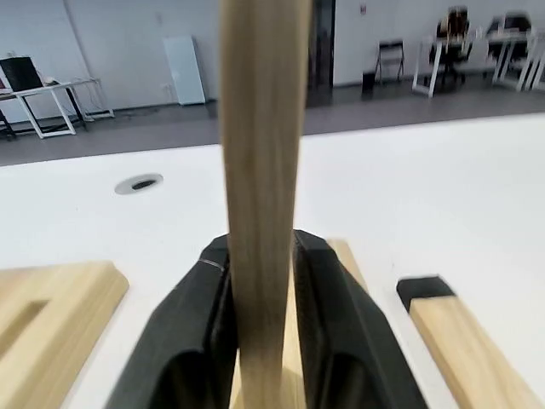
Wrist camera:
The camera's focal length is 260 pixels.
Query: What's the depth of the surface at (443, 364) in this frame?
[a] 1.0 inches [b] 4.3 inches [c] 2.1 inches
Result: b
Query: closer to camera: the surface at (438, 364) or the surface at (84, 280)?
[a] the surface at (84, 280) [b] the surface at (438, 364)
Result: b
Query: Which of the surface at (99, 315) or the surface at (490, 388) is the shorter distance from the camera?
[a] the surface at (99, 315) [b] the surface at (490, 388)
Result: b
Query: How far does the camera sit from the surface at (106, 348)?
[a] 5.6 inches [b] 9.6 inches [c] 16.6 inches [d] 28.7 inches
Result: a
